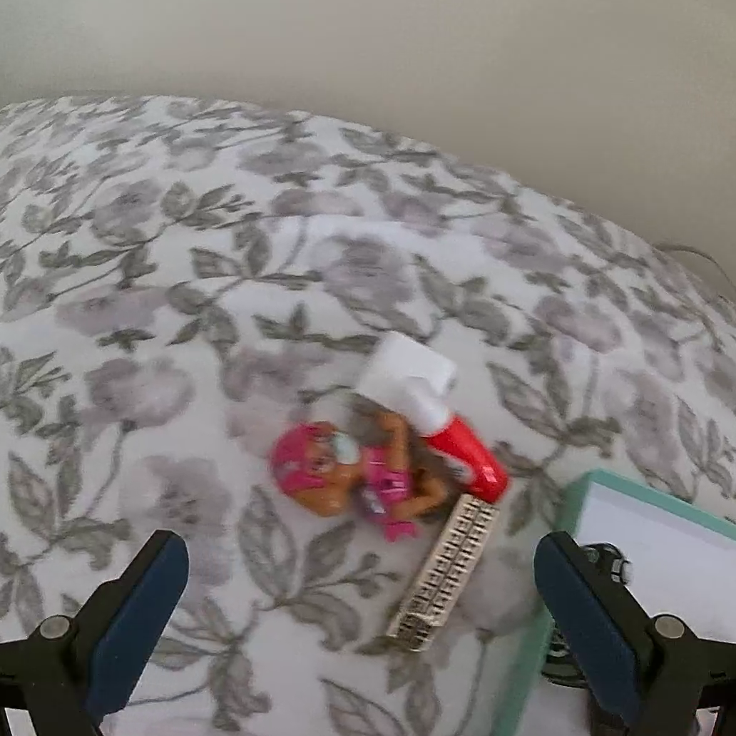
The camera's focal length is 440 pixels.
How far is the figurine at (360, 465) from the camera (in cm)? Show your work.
Physical span ≈ 8.0 cm
Opposite edges: (282, 436), (447, 497)
Span in pixels = sqrt((447 - 282)^2 + (497 - 436)^2) = 176 px
Depth = focal length * physical span / span in pixels = 440 * 8.0 / 176 = 20.0 cm
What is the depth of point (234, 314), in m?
0.248
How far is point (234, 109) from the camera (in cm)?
36.9
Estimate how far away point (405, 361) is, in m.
0.221
